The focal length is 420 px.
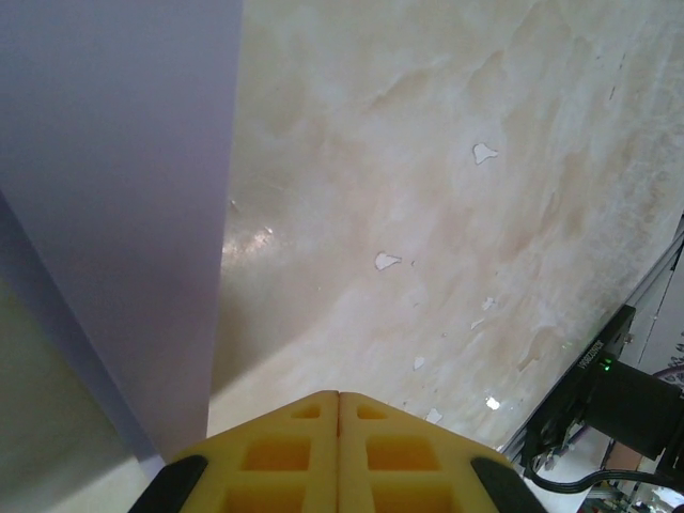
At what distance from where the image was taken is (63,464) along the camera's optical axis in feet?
0.26

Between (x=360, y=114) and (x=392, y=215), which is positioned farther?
(x=392, y=215)

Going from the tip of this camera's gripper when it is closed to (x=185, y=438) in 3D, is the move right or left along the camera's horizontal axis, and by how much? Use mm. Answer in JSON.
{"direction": "left", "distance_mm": 35}

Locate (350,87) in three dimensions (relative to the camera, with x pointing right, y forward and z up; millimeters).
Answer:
(3, 94, 39)

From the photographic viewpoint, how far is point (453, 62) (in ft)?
0.38

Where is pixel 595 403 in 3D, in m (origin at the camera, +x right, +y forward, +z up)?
(0.217, 0.345, -0.119)

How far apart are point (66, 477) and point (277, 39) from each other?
0.301 ft

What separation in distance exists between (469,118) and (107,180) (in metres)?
0.10

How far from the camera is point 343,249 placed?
0.11m

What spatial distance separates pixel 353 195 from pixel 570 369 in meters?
0.32

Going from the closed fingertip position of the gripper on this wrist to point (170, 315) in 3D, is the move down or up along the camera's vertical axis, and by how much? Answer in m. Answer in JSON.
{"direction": "up", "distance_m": 0.023}

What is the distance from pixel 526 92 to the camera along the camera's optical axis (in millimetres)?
146

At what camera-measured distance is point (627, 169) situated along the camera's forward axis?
0.26 metres

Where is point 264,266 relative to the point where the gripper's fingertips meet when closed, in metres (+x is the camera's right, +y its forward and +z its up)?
(-0.017, 0.001, 0.033)

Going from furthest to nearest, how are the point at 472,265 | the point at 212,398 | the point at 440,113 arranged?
the point at 472,265
the point at 440,113
the point at 212,398

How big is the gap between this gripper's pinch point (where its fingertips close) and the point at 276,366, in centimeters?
2.2

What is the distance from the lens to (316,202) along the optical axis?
0.10 meters

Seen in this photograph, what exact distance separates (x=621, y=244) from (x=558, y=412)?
0.14 m

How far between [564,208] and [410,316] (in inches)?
4.71

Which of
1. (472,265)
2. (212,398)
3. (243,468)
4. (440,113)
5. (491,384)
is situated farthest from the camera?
(491,384)

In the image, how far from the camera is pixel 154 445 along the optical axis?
0.09 metres

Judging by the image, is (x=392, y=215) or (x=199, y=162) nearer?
(x=199, y=162)

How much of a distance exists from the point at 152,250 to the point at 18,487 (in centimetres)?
4.8

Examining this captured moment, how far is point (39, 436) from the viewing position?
0.07 meters

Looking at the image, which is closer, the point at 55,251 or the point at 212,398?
the point at 55,251

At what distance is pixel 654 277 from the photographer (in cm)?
47.1

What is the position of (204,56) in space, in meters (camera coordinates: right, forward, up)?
(-0.022, 0.070, 0.034)
